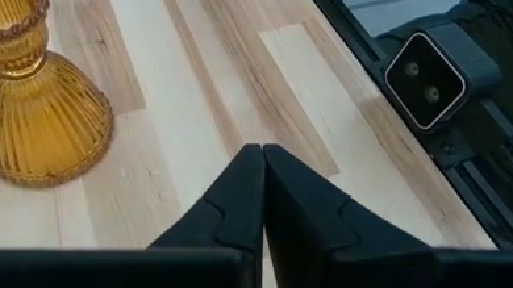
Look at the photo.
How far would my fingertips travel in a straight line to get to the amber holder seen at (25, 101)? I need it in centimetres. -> 14.2 cm
